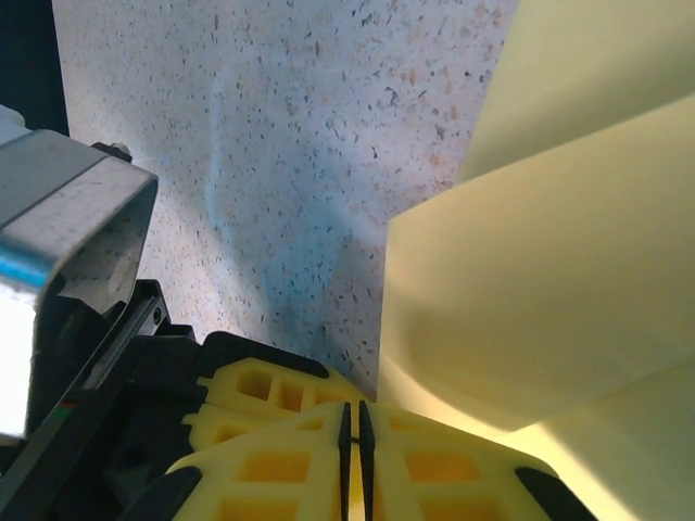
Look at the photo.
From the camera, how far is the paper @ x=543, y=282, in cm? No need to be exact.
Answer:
Somewhere near 8cm.
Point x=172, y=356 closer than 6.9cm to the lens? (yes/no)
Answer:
no
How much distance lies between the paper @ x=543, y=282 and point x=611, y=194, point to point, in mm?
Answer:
Roughly 20mm.
